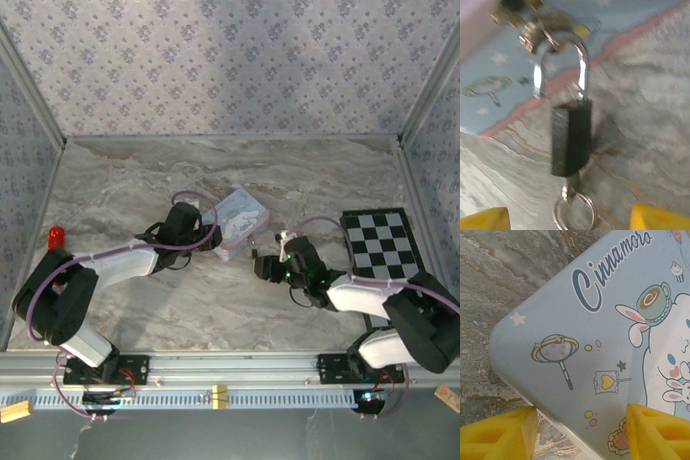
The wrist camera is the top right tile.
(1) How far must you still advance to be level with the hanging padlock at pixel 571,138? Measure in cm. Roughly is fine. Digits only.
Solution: 3
